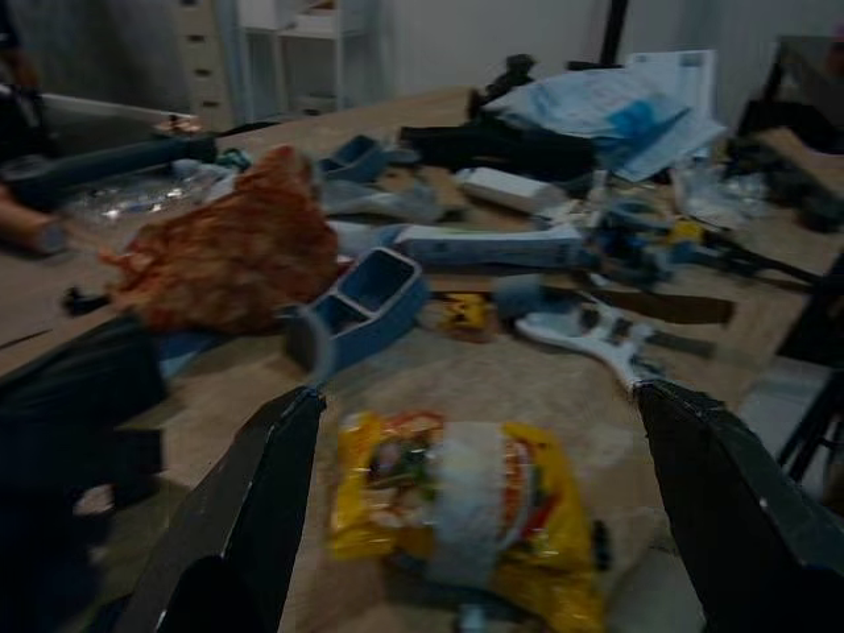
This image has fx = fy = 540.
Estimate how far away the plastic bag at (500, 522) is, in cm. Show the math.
Physical size ≈ 9.2 cm
Opposite edges: (336, 502), (590, 533)
Size in the image = √((590 - 336)² + (533 - 502)²) = 256 px
Distance from the camera = focal length · physical size / size in the image = 540 · 9.2 / 256 = 19.4 cm
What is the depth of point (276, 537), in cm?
8.0
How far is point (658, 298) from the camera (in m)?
0.339
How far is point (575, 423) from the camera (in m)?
0.259
